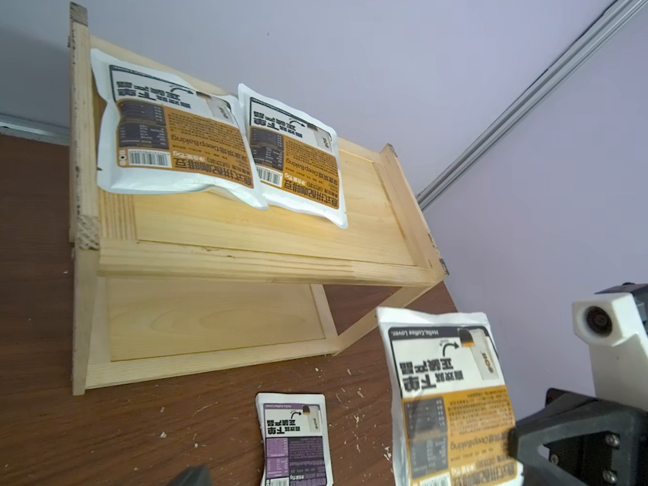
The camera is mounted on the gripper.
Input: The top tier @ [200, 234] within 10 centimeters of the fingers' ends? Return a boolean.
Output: false
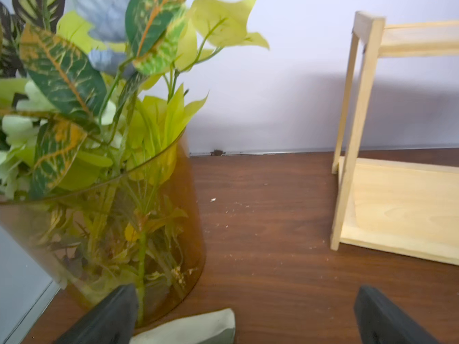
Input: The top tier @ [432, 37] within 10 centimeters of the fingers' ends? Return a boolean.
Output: false
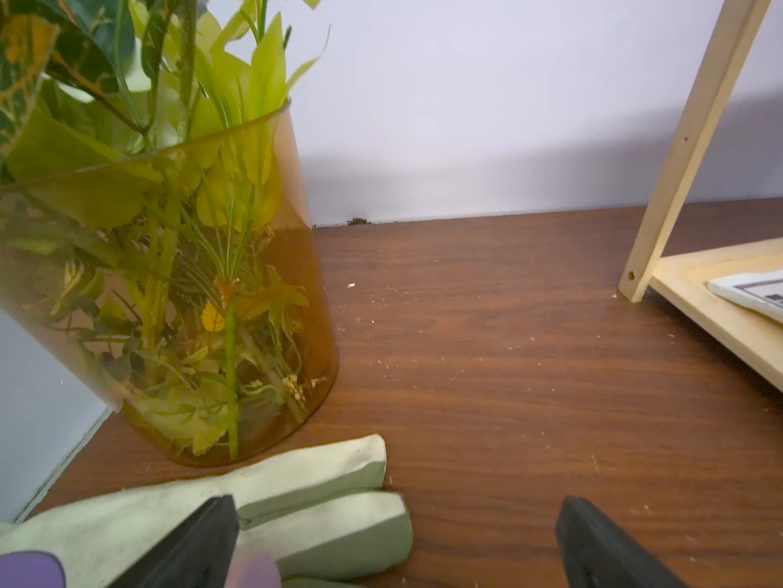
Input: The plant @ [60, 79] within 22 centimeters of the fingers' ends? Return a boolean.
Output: true
